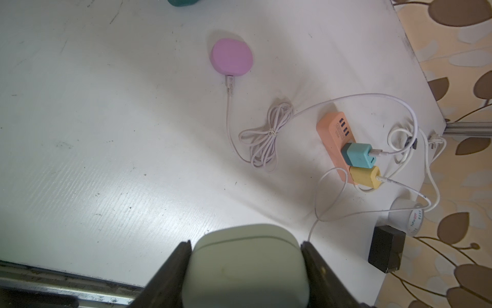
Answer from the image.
The real-world width of the pink oval puck at (x=231, y=55) is close to 6 cm.
In this image, the depth of the peach power strip at (x=334, y=130) is roughly 33 cm.
The pink oval puck at (x=231, y=55) appears at a camera distance of 24 cm.
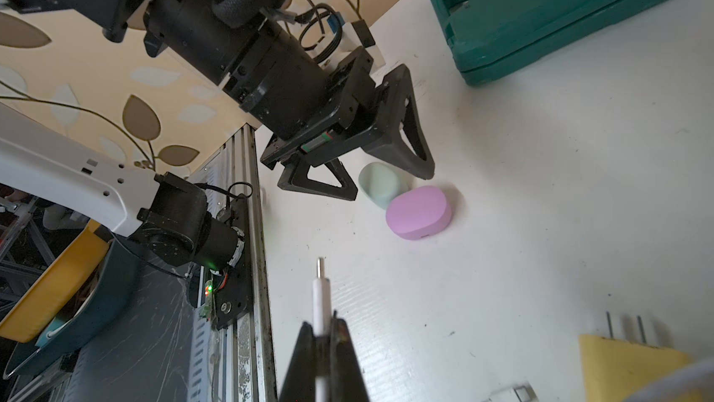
The real-world width of the lilac headset case at (x=419, y=212) is close to 6 cm.
In this image, the depth of the lilac headset case at (x=419, y=212) is roughly 27 cm.
